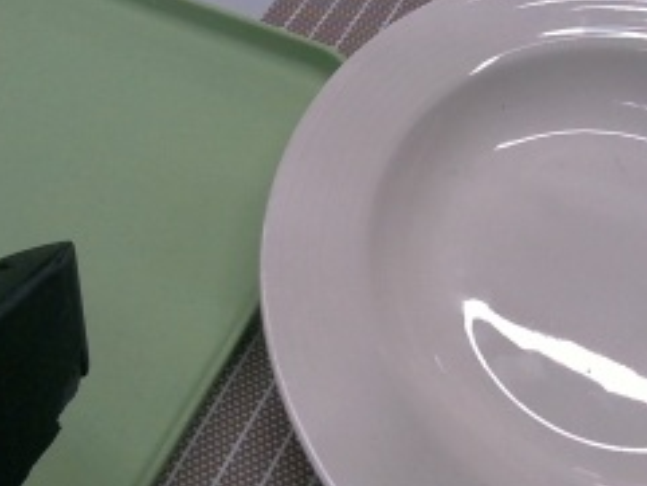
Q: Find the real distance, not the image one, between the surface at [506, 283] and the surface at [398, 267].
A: About 35 millimeters.
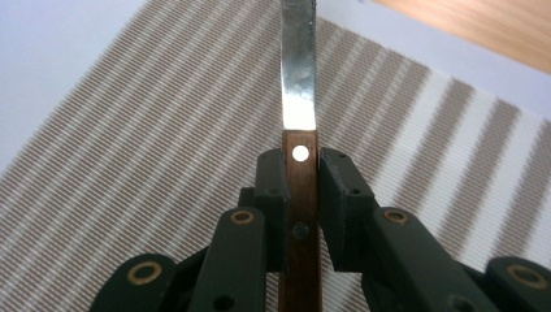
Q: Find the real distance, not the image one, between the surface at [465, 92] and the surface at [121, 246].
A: About 179 millimeters.
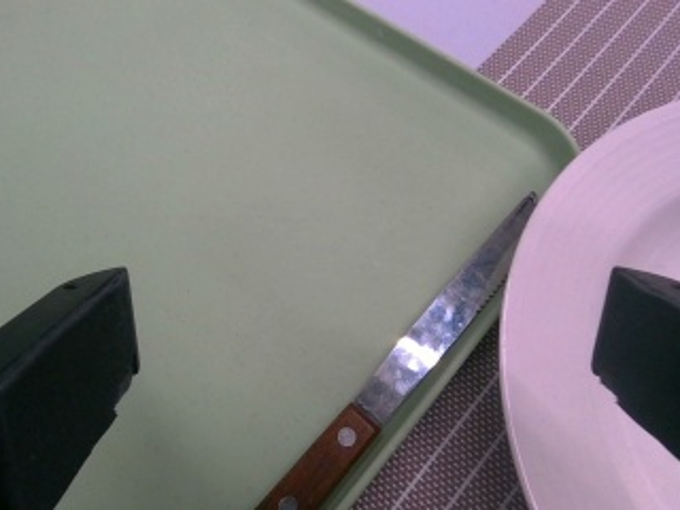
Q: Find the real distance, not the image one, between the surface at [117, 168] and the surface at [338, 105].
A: About 104 millimeters.
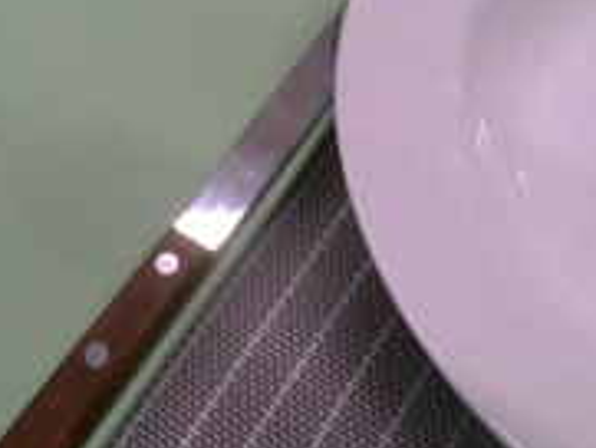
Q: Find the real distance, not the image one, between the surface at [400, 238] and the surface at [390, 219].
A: About 5 millimeters.
